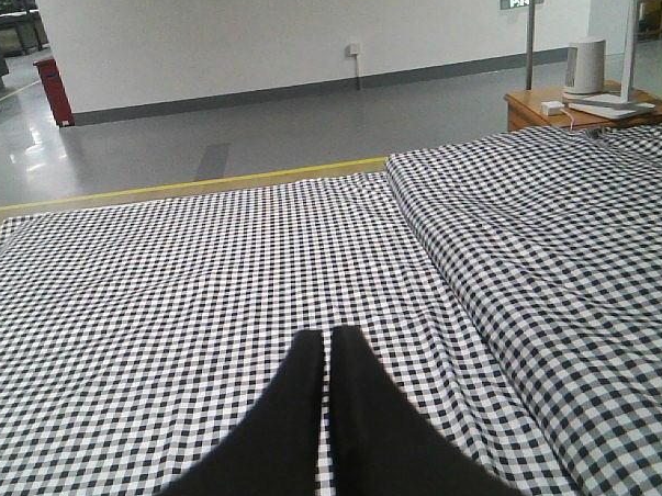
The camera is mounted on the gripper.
The camera is separated from the bed at (186, 273) by 108.4 cm.
The depth of the spot at pixel (357, 364) is 9.9 cm.
From where the picture was taken, the spot at pixel (475, 327) is about 82.3 cm away.
The range from the camera to the spot at pixel (146, 384) is 80.2 cm.
The spot at pixel (588, 178) is at a depth of 107.1 cm.
The spot at pixel (584, 406) and the bed at (186, 273) sit about 75.2 cm from each other.
Seen from the camera, the spot at pixel (7, 329) lies at a depth of 97.6 cm.
